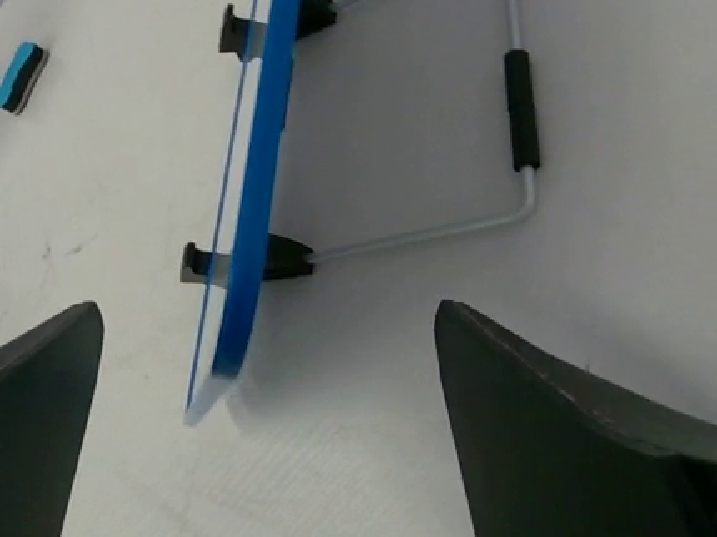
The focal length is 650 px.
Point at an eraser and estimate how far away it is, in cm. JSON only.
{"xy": [24, 72], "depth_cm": 63.3}
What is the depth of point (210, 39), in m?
0.450
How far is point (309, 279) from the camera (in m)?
0.315
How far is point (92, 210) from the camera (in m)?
0.481
